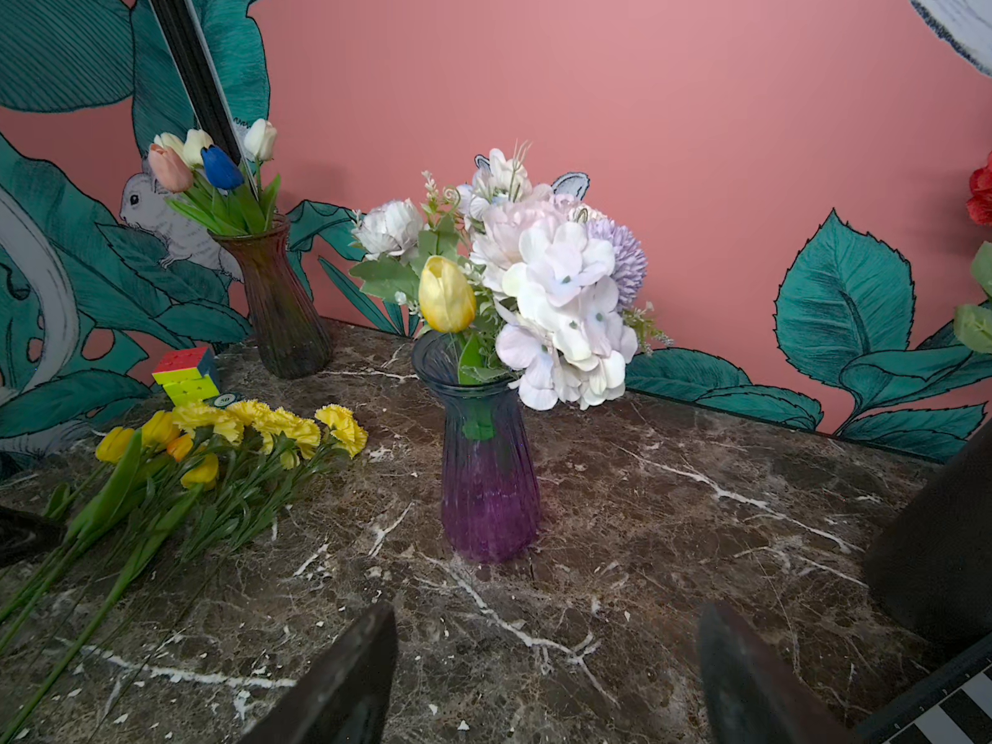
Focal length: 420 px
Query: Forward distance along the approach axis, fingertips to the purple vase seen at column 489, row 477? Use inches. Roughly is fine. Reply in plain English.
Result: For the fingertips to be even with the purple vase seen at column 489, row 477, the arm must advance 9 in.
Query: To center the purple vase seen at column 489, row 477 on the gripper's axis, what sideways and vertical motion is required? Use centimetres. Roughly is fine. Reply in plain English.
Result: To line the gripper up with the purple vase seen at column 489, row 477 in its own frame, it should move 5 cm to the left and 14 cm down.
